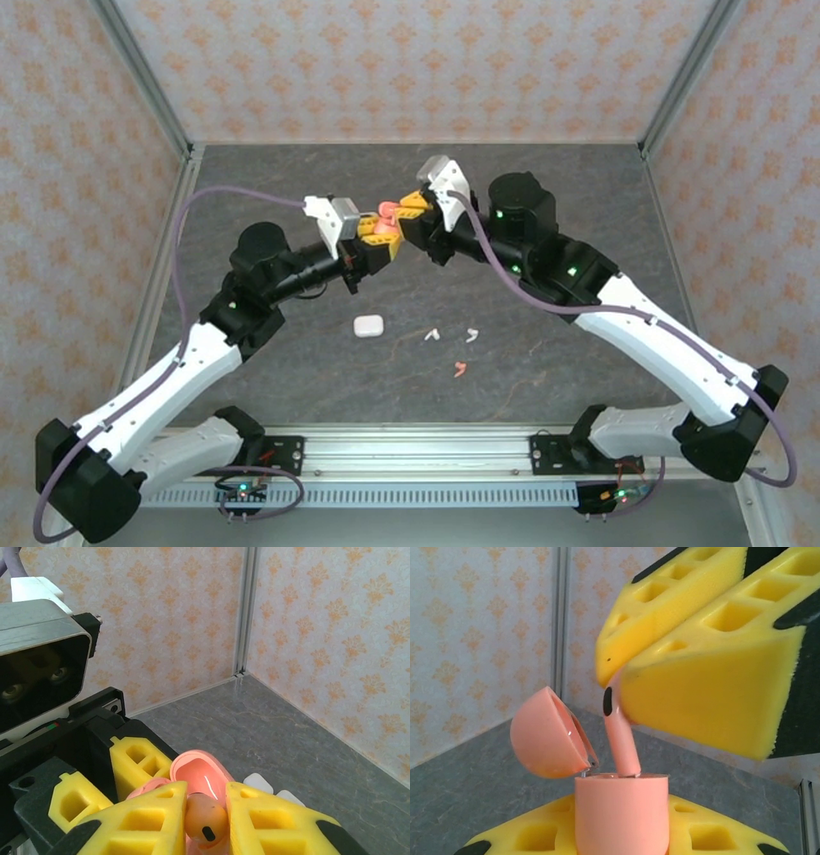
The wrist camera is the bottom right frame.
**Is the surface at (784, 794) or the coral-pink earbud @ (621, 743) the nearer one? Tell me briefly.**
The coral-pink earbud @ (621, 743) sits closer.

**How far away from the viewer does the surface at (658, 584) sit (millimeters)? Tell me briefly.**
Approximately 91 millimeters.

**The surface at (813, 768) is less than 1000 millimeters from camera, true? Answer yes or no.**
yes

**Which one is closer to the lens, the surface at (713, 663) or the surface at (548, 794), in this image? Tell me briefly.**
The surface at (713, 663) sits closer.

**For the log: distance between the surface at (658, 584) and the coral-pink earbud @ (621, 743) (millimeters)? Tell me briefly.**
~53 millimeters

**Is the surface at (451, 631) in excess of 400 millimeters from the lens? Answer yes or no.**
yes

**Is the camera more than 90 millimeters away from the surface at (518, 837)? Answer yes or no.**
no

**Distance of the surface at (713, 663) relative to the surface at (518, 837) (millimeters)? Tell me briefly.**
Roughly 56 millimeters in a straight line.

